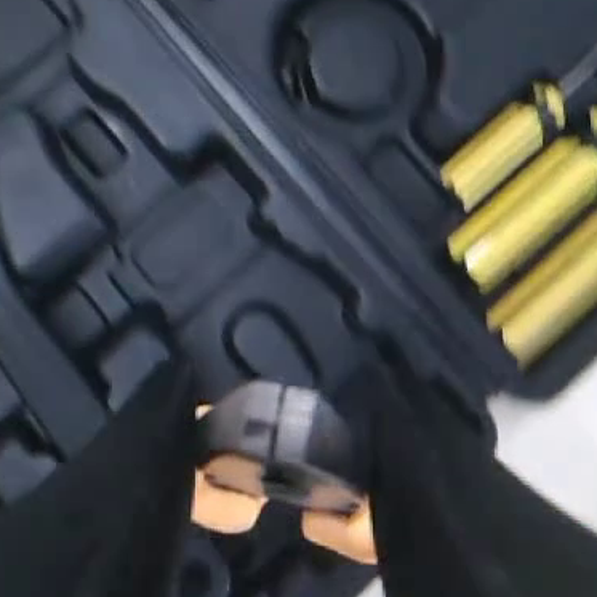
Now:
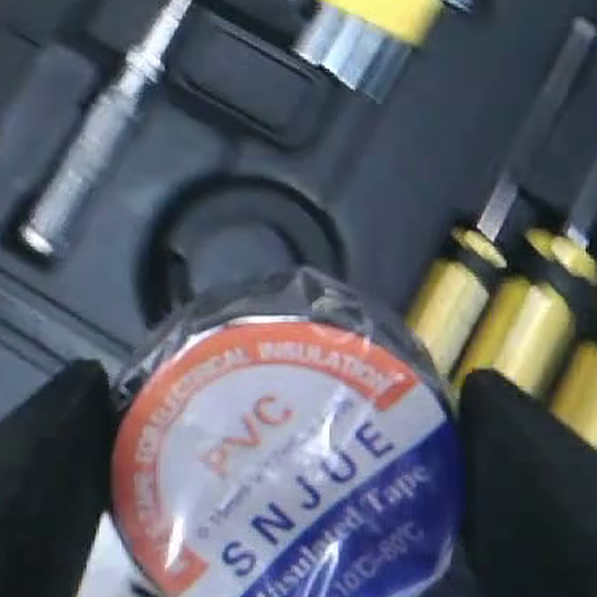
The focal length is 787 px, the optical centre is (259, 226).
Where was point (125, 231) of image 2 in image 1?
out of view
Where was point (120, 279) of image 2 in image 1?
[259, 26]
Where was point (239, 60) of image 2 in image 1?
out of view
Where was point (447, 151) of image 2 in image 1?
[550, 23]
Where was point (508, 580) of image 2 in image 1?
on the gripper
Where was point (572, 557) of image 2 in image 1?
on the gripper
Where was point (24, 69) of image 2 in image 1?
out of view
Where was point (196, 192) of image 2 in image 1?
out of view
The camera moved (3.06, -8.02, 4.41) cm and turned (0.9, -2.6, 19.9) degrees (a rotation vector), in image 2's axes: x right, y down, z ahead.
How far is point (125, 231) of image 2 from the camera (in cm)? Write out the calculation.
Same point in image 1: out of view, so can't triangulate
Depth: about 24.0 cm
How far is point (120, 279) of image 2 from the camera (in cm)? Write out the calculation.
Same point in image 1: (259, 26)
Lens distortion: small
Corrected for the turn = (259, 26) rotated by (-0.9, 2.6, -19.9) degrees = (228, 45)
Disparity in y = 45 - 279 = -234 px
Pixels from centre = 45 - 226 = -181 px
Depth = (focal length * move down - pixels from centre * move ahead) / disparity = (787 * (-8.02) - (-181) * 4.41) / (-234) = (-6311.74 - (-798.21)) / (-234) = -5513.53 / (-234) = 23.6 cm
